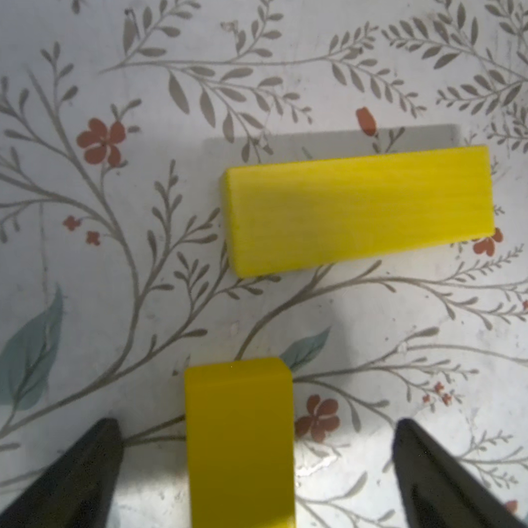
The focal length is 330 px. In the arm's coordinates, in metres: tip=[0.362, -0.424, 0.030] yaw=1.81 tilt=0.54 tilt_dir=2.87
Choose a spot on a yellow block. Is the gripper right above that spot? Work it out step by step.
Yellow block: pixel (316, 212)
Going straight down, the gripper lands at: (255, 434)
Gap right in the picture ~ 0.018 m
Gap up in the picture ~ 0.060 m
Picture right, in the arm's axes = (cos(yaw), sin(yaw)) = (cos(1.81), sin(1.81)) = (-0.237, 0.972)
Picture up, in the arm's axes = (-sin(yaw), cos(yaw)) = (-0.972, -0.237)
Move = gap right * picture right + gap up * picture up = 0.018 * (-0.237, 0.972) + 0.060 * (-0.972, -0.237) = (-0.063, 0.003) m
Goal = tip + move = (0.362, -0.424) + (-0.063, 0.003) = (0.299, -0.421) m
Distance to move = sqrt((-0.063)**2 + 0.003**2) = 0.063 m
Lined up (within 0.02 m)? 0.063 >= 0.02, so no
